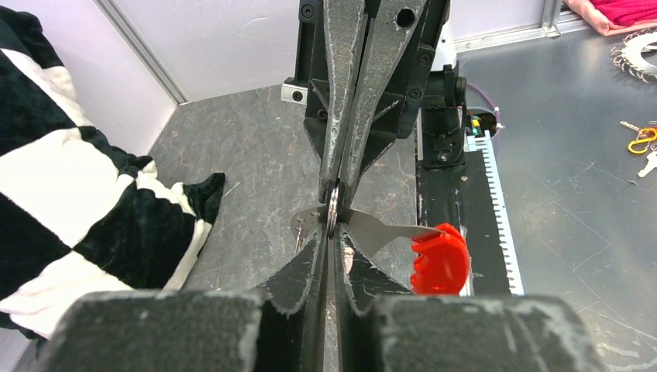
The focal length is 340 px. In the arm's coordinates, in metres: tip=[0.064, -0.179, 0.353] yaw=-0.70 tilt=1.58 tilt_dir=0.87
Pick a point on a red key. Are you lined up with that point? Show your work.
Red key: pixel (441, 263)
Where the gripper would land if it went straight down: below the image
Offset right in the image: about 0.044 m
Offset up in the image: about -0.011 m, after correcting for the viewing angle (in raw pixels, the point is above the landing spot)
Image right, in the arm's axes = (cos(yaw), sin(yaw)) = (cos(-0.70), sin(-0.70)) = (0.765, -0.644)
Image up, in the arm's axes = (-sin(yaw), cos(yaw)) = (0.644, 0.765)
Move = offset right * image right + offset up * image up = 0.044 * (0.765, -0.644) + (-0.011) * (0.644, 0.765) = (0.027, -0.037) m
Target = tip + move = (0.064, -0.179) + (0.027, -0.037) = (0.091, -0.216) m
Distance to move = sqrt(0.027^2 + (-0.037)^2) = 0.046 m
Lined up (within 0.02 m)? 0.046 >= 0.02, so no
